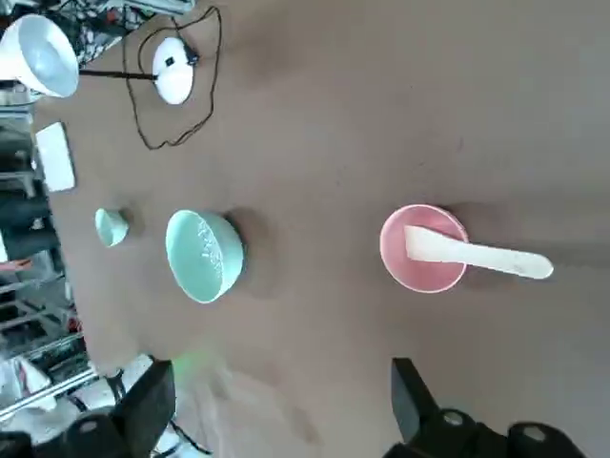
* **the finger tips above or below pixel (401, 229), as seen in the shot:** below
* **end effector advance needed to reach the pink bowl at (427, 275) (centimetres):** 35.5
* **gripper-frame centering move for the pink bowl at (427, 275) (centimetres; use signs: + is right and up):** 17.6, -4.9
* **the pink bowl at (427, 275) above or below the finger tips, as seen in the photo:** above
